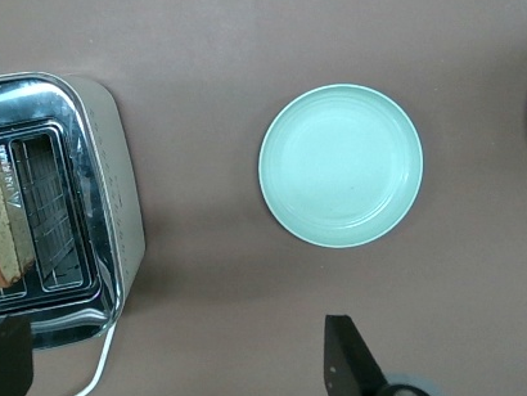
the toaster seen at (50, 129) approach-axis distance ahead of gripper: 26.9 cm
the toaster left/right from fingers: Left: 12.8 cm
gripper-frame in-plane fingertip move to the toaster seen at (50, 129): Left: 12.8 cm and up: 4.6 cm
